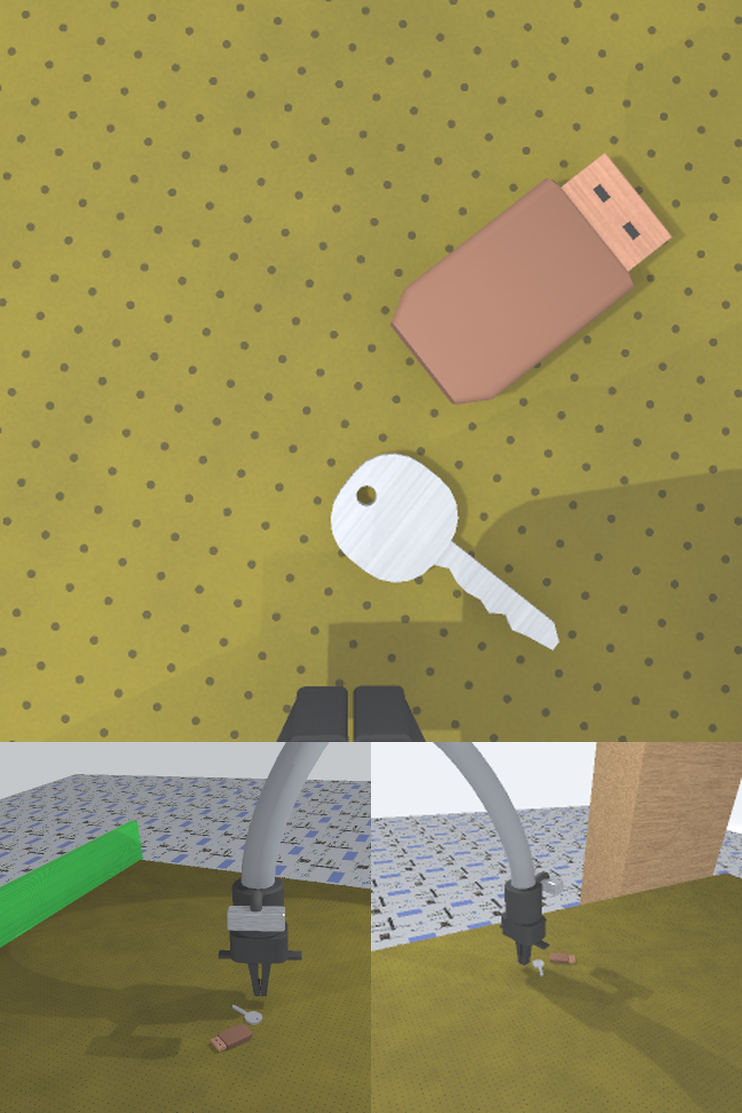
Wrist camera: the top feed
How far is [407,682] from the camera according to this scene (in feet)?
0.517

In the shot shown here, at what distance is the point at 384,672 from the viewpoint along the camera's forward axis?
157 millimetres

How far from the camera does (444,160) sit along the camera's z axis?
162 millimetres

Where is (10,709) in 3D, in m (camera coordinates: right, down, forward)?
(-0.071, 0.067, 0.156)

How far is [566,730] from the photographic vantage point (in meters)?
0.158

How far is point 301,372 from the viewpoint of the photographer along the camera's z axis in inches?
6.28

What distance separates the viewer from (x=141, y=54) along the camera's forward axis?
0.161 m

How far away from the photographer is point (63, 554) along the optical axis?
0.516 feet

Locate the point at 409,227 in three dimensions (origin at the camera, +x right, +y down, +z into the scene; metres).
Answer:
(0.008, -0.029, 0.161)

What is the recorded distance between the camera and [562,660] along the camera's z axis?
15.8 cm

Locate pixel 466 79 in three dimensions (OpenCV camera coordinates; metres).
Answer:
(0.019, -0.060, 0.162)

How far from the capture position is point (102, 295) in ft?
0.523
